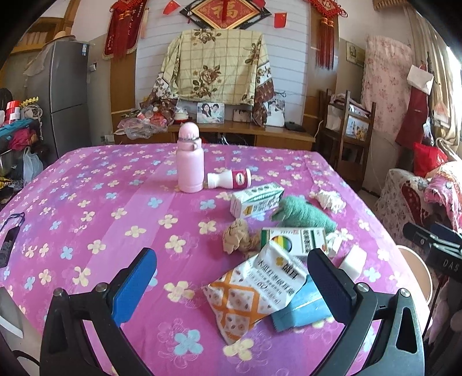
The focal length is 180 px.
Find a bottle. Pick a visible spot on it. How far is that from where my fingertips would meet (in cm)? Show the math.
Where the fingertips would meet: pixel (230, 244), depth ≈ 13.1 cm
Bottle: pixel (190, 151), depth ≈ 37.7 cm
Forward = object depth − fingertip depth = 37.7 − 13.1 = 24.6 cm
Right of the fingertips ≈ -8.9 cm
Down from the fingertips ≈ -13.8 cm
Distance = √(forward² + right² + down²) = √(24.6² + (-8.9)² + (-13.8)²) = 29.6 cm
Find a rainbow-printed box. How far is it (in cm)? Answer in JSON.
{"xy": [297, 240], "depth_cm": 24.3}
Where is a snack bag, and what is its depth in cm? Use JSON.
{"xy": [259, 287], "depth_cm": 19.3}
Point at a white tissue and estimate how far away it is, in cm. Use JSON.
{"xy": [329, 200], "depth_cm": 39.8}
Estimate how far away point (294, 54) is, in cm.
121.8
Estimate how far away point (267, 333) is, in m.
0.170
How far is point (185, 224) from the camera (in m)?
0.337
